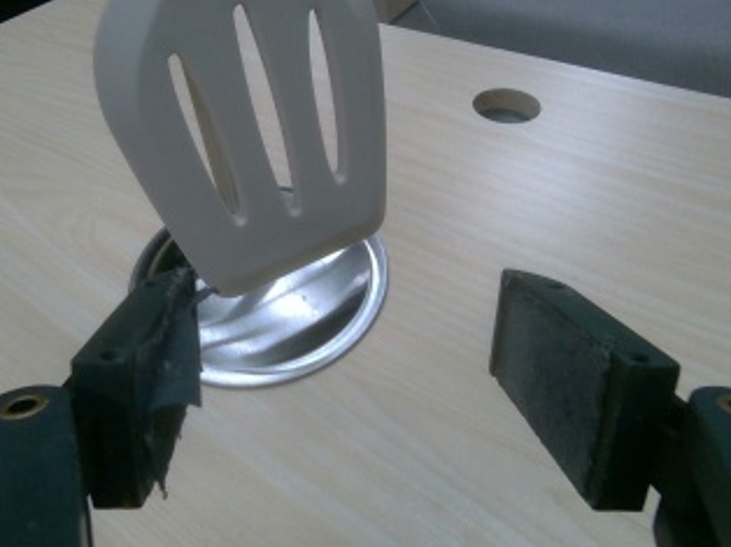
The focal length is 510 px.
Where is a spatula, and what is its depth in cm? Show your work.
Location: (250, 236)
Edges: (119, 141), (382, 141)
Size in pixels = 382 - 119 = 263 px
Real size ~ 6.6 cm
Distance = focal length * real size / size in pixels = 510 * 6.6 / 263 = 12.8 cm
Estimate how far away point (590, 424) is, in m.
0.07
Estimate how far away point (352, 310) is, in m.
0.27
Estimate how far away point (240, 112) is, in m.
0.12
